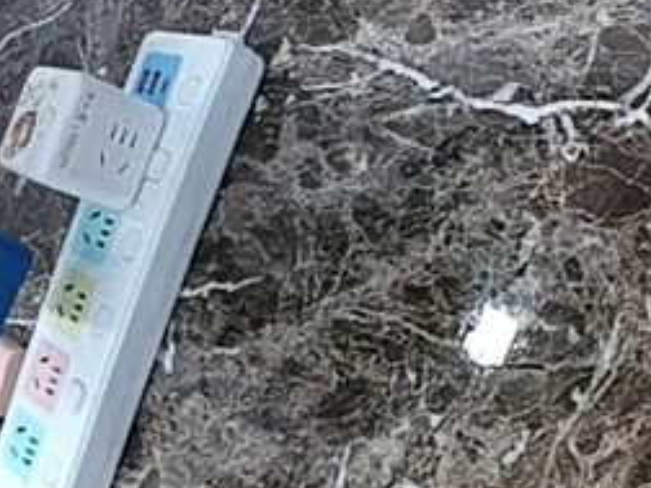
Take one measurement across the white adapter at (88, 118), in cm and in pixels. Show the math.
Physical span ≈ 5.6 cm
Edges: (61, 189), (103, 81)
Span in pixels = √((103 − 61)² + (189 − 81)²) = 116 px
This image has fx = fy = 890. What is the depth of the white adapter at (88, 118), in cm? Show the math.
Distance from the camera = focal length × physical span ÷ span in pixels = 890 × 5.6 ÷ 116 = 43.0 cm
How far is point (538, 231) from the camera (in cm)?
33.7
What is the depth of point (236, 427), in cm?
40.9
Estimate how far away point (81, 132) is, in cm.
40.5
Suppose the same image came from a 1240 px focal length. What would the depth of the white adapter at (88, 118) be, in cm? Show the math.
Distance from the camera = focal length × physical span ÷ span in pixels = 1240 × 5.6 ÷ 116 = 59.9 cm
